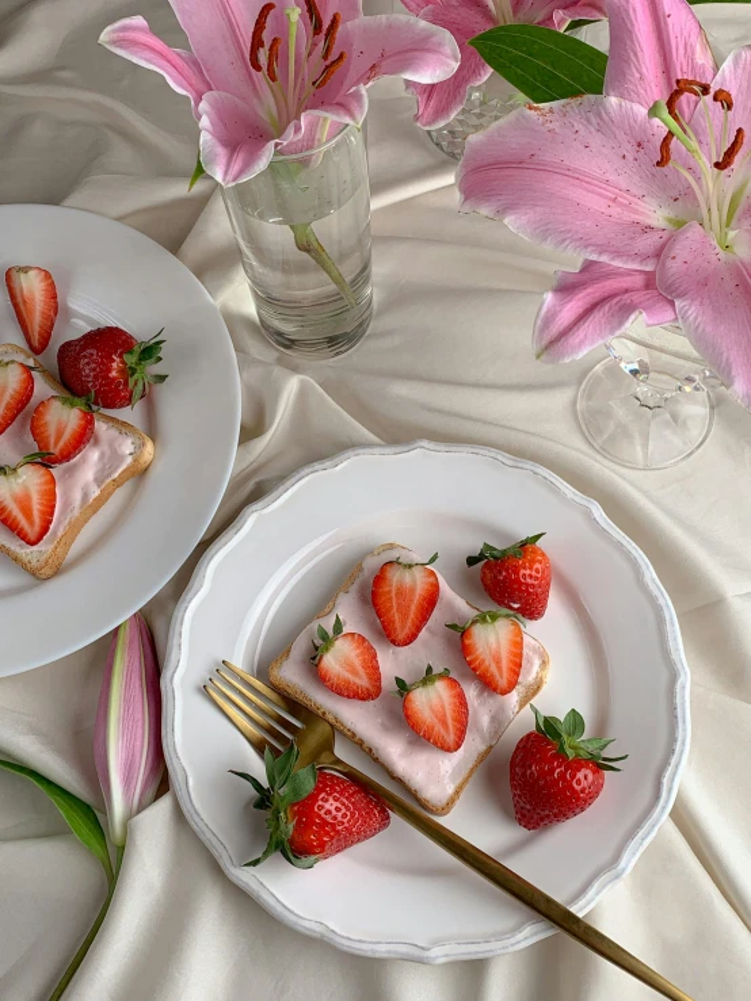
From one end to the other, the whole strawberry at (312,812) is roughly 65 millimetres.
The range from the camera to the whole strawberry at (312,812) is 644 millimetres.
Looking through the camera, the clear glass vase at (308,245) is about 717 millimetres away.
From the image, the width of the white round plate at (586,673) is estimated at 230 millimetres.
